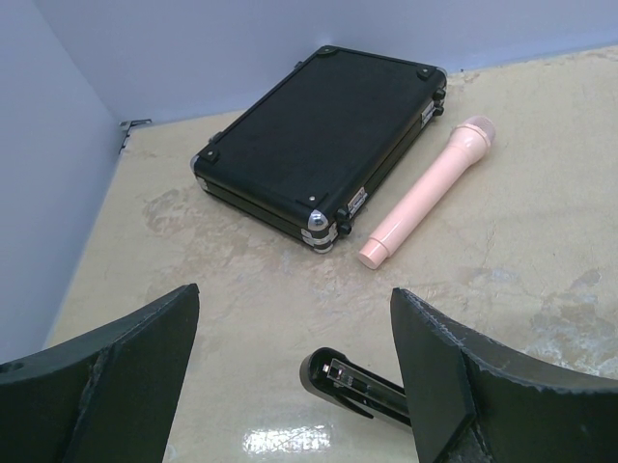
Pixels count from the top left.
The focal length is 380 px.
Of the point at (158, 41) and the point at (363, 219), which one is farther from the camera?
The point at (158, 41)

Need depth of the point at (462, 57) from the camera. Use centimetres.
59.4 cm

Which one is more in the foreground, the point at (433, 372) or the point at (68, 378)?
The point at (68, 378)

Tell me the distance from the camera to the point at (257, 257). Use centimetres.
43.2 cm

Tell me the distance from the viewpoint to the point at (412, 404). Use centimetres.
11.8 cm

